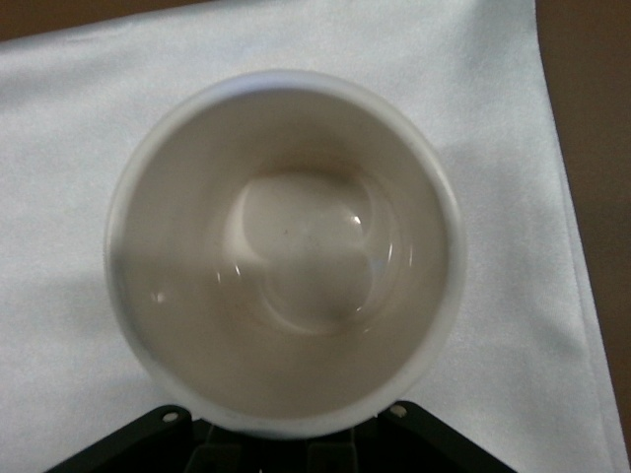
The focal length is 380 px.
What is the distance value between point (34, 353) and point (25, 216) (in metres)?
0.074

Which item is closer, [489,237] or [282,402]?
[282,402]

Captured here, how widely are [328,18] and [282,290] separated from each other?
0.142m

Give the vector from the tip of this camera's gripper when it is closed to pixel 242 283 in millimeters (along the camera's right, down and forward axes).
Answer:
(-22, -40, 1)

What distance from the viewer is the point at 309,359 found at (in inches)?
5.64

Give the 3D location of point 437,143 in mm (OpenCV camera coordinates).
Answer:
(59, -47, 189)

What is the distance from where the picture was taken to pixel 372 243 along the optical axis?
16.7cm

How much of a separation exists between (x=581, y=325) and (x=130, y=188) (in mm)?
196

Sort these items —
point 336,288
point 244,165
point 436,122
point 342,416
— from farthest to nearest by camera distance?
point 436,122
point 336,288
point 244,165
point 342,416

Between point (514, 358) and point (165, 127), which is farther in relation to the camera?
point (514, 358)

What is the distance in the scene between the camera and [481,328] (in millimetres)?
181

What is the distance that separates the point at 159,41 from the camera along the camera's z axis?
206 mm

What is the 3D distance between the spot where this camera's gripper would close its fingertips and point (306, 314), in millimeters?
27

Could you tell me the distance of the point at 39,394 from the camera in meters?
0.199

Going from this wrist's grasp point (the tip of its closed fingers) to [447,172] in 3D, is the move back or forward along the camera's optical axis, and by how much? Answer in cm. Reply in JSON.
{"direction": "forward", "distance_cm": 2.3}

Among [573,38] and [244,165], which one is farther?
[573,38]

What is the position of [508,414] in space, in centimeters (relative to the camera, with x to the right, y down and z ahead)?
(8.9, 8.2, 17.7)

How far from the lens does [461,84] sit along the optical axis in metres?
0.189

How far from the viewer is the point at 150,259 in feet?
0.375

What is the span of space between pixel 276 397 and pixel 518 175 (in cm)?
15.2

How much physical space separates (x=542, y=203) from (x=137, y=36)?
0.229 meters

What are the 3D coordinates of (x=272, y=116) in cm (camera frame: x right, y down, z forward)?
(-1.4, -3.8, 11.9)

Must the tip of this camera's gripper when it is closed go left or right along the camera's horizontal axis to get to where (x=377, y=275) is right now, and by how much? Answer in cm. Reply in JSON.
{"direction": "right", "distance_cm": 3.7}

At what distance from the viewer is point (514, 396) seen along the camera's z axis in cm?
17.7

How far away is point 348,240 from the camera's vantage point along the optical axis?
0.551 ft

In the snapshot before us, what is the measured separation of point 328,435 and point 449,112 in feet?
0.521

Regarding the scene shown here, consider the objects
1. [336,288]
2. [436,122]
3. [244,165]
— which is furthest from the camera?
[436,122]
